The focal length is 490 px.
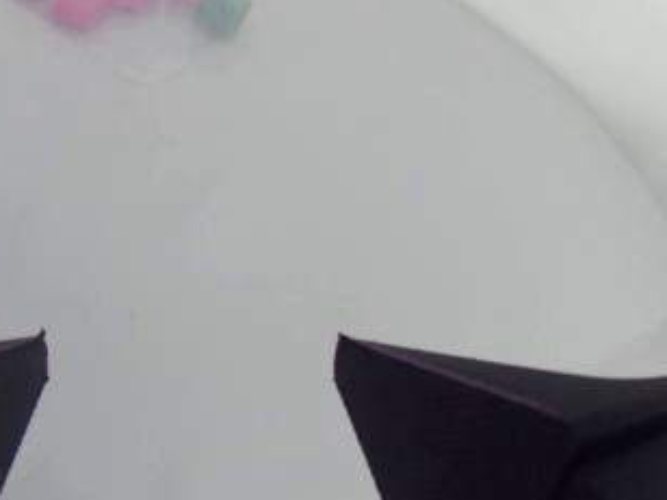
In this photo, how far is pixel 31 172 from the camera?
212 millimetres

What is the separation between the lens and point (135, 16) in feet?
1.005

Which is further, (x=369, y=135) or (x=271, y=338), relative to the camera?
(x=369, y=135)

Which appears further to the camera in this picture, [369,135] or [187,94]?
[369,135]

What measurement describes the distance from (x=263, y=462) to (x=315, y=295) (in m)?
0.090

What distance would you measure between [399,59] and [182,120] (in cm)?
23.9

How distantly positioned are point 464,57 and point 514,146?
0.129 metres

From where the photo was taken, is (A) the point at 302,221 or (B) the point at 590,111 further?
(B) the point at 590,111

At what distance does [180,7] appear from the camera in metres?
0.314

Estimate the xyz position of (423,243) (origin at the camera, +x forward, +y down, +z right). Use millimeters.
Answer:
(313, -4, 58)

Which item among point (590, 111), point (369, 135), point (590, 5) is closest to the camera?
point (369, 135)

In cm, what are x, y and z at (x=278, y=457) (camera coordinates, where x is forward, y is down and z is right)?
(20.3, 9.1, -2.0)

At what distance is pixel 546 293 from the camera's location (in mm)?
353

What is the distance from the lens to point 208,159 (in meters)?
0.269

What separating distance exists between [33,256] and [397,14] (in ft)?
1.470

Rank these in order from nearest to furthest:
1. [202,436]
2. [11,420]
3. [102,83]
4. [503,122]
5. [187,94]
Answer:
[11,420] → [202,436] → [102,83] → [187,94] → [503,122]

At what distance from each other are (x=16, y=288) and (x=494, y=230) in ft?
1.032

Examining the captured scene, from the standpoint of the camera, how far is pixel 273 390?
0.218 meters

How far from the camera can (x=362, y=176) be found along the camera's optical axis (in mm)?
319

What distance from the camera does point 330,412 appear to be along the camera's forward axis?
22.5 cm

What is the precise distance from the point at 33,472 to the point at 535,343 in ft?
1.001

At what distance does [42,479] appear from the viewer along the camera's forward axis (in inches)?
5.94

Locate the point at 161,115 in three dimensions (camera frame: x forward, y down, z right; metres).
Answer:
(0.270, -0.080, -0.099)
